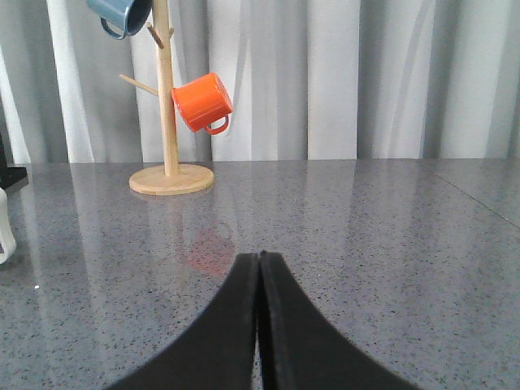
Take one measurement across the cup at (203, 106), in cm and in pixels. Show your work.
Real size ~ 7.4 cm
Edge pixels: (182, 116), (227, 96)
Apparent size = sqrt((227 - 182)**2 + (116 - 96)**2) = 49 px
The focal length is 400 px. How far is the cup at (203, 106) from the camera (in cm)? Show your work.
Depth = focal length * real size / apparent size = 400 * 7.4 / 49 = 60.4 cm
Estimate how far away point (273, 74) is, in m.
0.717
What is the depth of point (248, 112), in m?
0.723
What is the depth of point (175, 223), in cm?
48.9
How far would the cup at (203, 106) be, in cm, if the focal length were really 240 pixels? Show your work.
Depth = focal length * real size / apparent size = 240 * 7.4 / 49 = 36.2 cm
